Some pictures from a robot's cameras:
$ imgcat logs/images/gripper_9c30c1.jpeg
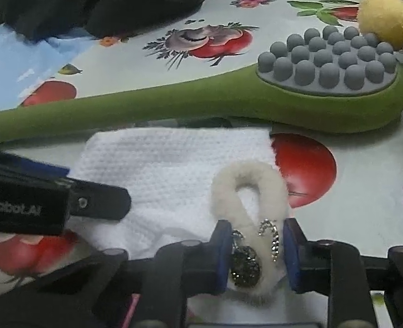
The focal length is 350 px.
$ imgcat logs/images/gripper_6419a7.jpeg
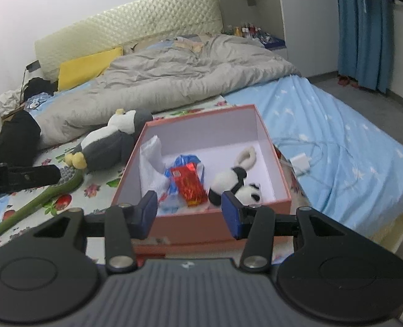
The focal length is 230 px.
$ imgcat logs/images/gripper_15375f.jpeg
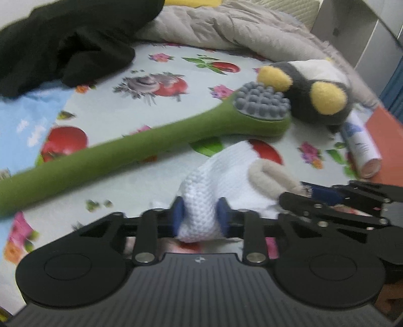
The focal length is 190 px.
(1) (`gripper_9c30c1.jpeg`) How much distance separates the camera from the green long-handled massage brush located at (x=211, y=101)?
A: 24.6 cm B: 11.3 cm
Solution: A
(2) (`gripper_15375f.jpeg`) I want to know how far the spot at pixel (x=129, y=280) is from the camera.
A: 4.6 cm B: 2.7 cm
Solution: A
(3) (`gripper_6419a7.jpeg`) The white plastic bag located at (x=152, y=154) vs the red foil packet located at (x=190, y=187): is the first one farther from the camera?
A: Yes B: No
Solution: A
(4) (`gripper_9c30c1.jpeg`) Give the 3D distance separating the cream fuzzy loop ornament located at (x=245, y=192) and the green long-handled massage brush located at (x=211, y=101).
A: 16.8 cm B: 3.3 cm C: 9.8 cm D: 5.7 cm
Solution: C
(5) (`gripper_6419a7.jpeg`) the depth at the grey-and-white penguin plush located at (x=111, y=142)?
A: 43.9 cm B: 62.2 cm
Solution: B
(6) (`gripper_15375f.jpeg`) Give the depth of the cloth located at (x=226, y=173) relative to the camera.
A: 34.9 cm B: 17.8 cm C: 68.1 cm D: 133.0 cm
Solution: B
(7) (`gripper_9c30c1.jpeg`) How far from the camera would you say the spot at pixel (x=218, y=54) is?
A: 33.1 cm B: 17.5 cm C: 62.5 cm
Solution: A
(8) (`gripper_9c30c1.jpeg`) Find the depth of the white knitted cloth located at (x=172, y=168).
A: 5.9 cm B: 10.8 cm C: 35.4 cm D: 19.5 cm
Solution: D
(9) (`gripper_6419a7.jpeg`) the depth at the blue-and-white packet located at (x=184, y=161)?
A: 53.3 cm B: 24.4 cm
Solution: A
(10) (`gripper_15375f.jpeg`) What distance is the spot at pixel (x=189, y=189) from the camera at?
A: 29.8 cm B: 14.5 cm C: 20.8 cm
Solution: B
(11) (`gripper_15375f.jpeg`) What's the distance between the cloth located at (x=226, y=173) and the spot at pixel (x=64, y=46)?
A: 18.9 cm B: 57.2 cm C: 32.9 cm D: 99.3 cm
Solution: C
